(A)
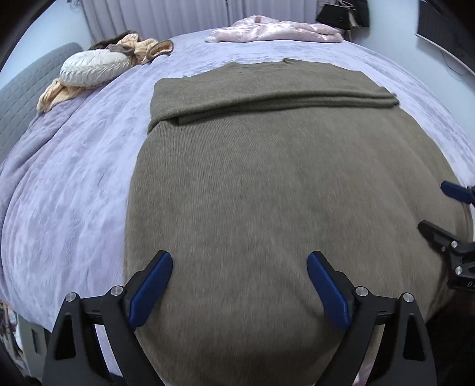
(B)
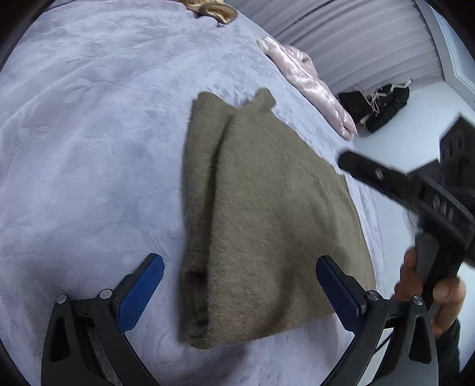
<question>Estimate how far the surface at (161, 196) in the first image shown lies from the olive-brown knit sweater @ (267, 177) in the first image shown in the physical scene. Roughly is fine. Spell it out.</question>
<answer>Eight centimetres</answer>
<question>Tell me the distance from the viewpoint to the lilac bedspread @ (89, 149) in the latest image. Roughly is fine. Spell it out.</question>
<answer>Nine centimetres</answer>
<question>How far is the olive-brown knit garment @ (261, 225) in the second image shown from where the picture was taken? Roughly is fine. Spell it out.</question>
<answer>Fourteen centimetres</answer>
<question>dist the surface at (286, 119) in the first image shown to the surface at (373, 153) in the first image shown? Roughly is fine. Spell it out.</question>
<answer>Ten centimetres</answer>
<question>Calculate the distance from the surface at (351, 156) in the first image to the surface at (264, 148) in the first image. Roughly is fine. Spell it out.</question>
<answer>Eight centimetres</answer>
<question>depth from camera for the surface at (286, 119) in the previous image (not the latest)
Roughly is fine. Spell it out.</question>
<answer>Eighteen centimetres</answer>
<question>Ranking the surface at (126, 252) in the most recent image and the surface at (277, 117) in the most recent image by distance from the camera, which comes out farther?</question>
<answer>The surface at (277, 117) in the most recent image</answer>
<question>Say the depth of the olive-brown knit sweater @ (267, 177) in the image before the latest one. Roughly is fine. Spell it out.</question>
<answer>Fourteen centimetres</answer>
